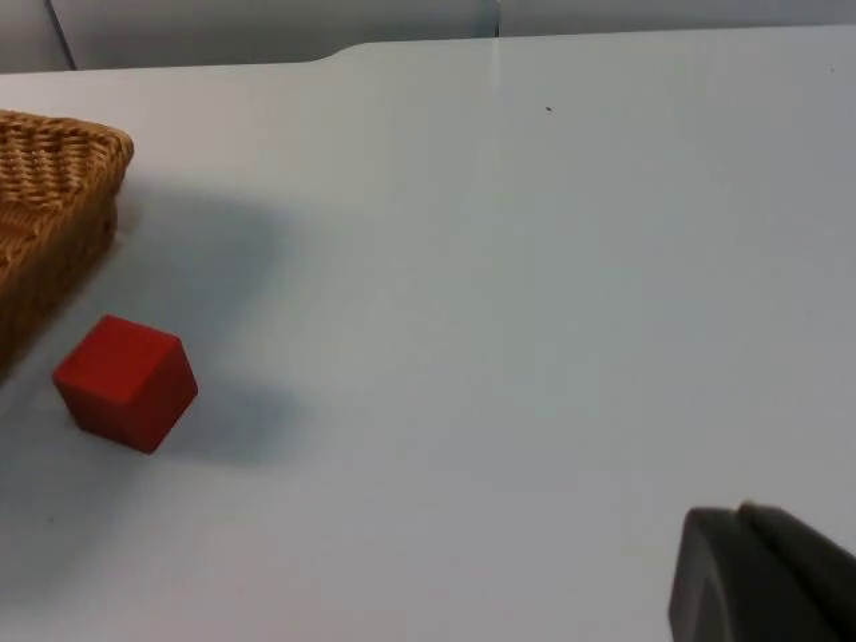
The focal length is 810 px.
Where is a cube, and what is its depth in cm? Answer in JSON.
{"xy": [127, 383], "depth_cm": 42.8}
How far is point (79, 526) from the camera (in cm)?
43.2
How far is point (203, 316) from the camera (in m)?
0.533
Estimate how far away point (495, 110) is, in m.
0.683
